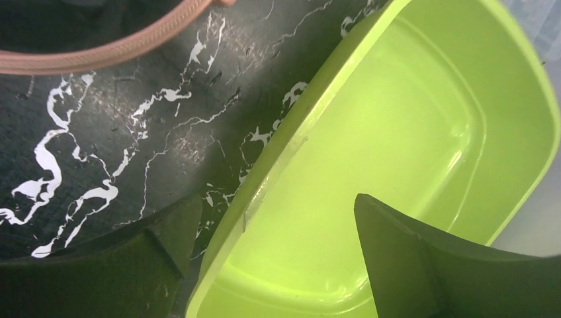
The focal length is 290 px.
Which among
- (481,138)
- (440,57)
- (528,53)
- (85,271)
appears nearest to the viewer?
(85,271)

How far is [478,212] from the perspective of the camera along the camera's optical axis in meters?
0.335

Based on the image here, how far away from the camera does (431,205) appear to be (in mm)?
370

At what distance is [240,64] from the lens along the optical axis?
9.19 inches

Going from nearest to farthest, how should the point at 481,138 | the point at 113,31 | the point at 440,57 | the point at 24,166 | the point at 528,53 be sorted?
the point at 113,31 < the point at 24,166 < the point at 528,53 < the point at 440,57 < the point at 481,138

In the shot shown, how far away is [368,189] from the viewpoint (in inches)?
13.02

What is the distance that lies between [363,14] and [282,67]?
87mm

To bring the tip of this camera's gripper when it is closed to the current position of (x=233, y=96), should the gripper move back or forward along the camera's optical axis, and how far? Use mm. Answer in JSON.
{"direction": "forward", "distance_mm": 93}

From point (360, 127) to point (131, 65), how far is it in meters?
0.213

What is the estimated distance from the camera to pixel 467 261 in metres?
0.059

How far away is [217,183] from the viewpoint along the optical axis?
0.880ft

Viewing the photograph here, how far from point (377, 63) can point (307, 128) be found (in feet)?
0.453

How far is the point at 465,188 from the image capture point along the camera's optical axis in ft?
1.169

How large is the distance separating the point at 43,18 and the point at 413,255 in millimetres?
240

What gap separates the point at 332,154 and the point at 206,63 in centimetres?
14.9

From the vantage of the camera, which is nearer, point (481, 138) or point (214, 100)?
point (214, 100)

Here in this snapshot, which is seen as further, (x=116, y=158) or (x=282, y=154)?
(x=116, y=158)

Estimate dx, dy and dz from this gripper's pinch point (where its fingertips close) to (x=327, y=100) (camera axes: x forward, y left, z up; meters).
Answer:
(0.031, -0.031, 0.058)

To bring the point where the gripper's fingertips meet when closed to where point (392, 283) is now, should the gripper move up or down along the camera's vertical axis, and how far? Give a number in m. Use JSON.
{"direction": "down", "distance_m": 0.023}

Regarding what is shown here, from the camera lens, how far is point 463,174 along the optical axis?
14.21 inches

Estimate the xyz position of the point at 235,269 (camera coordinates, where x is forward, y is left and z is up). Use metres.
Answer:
(0.316, 0.050, -0.119)

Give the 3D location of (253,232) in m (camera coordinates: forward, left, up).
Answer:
(0.303, 0.029, -0.075)

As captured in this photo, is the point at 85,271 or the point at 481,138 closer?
the point at 85,271

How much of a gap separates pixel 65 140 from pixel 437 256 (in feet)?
0.818

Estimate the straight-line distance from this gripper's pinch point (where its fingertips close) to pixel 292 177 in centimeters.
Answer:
14.3

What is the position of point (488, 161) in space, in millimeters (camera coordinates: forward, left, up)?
(346, -253, 1)

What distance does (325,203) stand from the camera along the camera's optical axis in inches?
12.51
